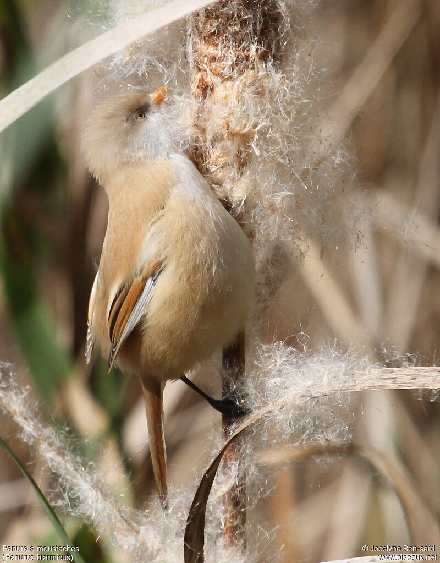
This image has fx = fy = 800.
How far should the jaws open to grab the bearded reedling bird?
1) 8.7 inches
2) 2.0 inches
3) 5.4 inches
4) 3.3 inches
2) 2.0 inches
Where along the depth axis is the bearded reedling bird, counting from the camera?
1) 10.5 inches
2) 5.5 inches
1) 10.5 inches
